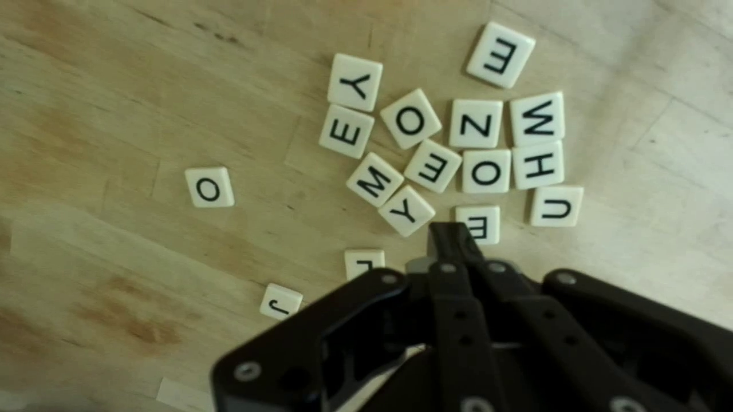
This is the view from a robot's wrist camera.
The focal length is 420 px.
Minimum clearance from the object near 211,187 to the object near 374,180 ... 0.053 metres
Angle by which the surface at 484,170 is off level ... 2 degrees
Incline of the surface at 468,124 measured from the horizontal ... 2 degrees
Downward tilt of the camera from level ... 63 degrees
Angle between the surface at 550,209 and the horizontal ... 1 degree
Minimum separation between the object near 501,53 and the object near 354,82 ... 0.032 metres
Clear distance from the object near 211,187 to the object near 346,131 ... 0.045 metres
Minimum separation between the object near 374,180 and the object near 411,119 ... 0.009 metres
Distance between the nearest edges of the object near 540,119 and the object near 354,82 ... 0.051 metres
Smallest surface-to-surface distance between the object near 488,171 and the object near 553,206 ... 0.012 metres
